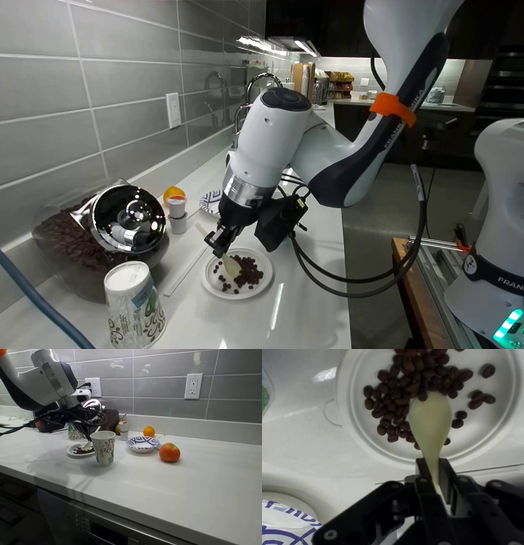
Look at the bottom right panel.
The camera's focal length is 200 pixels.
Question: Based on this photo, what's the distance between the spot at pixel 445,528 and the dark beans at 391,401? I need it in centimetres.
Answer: about 11.9 cm

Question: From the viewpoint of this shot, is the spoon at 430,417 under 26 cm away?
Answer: yes

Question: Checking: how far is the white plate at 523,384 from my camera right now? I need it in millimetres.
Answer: about 157 mm

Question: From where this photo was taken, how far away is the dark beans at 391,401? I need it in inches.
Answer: about 6.7 in

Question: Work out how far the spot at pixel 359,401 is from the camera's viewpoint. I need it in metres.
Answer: about 0.174 m

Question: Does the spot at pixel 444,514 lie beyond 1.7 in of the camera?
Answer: yes

